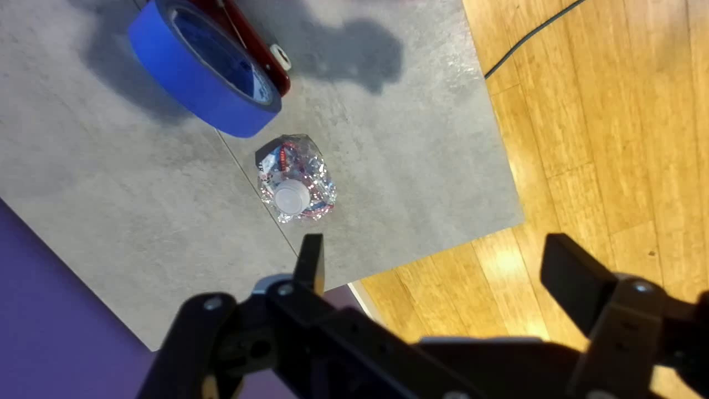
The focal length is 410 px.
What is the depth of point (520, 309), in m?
1.46
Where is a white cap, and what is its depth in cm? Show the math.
Pixel: (291, 194)
Edge pixels: (279, 184), (304, 210)
Span in pixels = √((304 - 279)² + (210 - 184)²) = 36 px
Actual span ≈ 2.8 cm
Depth = focal length × actual span / span in pixels = 410 × 2.8 / 36 = 31.9 cm
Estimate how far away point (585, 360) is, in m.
0.08
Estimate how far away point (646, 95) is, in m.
1.09
